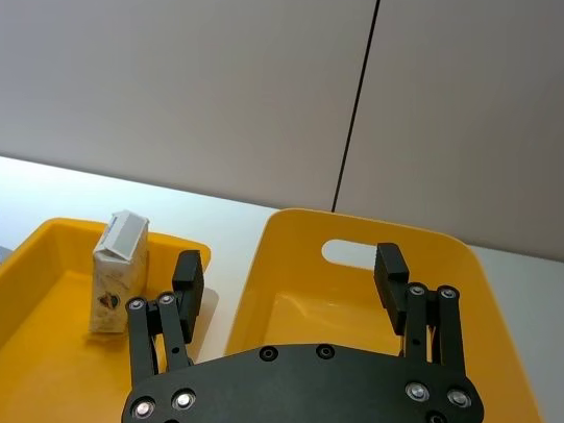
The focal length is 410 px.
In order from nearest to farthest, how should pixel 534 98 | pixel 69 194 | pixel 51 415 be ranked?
pixel 51 415 < pixel 534 98 < pixel 69 194

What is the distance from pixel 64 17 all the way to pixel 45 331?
0.369 meters

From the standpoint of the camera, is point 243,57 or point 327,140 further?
point 327,140

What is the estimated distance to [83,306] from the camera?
0.420 metres

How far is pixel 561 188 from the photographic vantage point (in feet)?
1.660

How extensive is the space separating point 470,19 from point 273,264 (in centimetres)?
32.6

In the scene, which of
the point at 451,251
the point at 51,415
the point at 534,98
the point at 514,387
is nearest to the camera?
the point at 514,387

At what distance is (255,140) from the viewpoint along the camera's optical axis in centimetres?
55.3

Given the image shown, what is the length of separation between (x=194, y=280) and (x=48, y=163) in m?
0.581

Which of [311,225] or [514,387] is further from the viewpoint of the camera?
[311,225]

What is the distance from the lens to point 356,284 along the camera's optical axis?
1.492 ft

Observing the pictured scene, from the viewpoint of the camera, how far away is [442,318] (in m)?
0.148

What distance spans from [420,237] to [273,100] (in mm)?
247

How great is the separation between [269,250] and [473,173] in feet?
0.961

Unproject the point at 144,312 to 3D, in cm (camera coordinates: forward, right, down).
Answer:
(14.9, -5.0, 3.7)

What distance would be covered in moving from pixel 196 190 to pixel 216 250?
0.135 m

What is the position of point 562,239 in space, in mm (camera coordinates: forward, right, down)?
(551, 374, 37)

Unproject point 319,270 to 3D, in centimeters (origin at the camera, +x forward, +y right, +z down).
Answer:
(44.9, 4.0, 6.4)

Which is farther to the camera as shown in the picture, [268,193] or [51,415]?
[268,193]

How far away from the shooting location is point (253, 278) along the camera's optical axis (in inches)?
13.78

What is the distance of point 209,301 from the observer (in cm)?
45.8

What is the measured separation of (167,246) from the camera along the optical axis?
1.371 feet

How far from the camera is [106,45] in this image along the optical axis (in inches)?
19.64
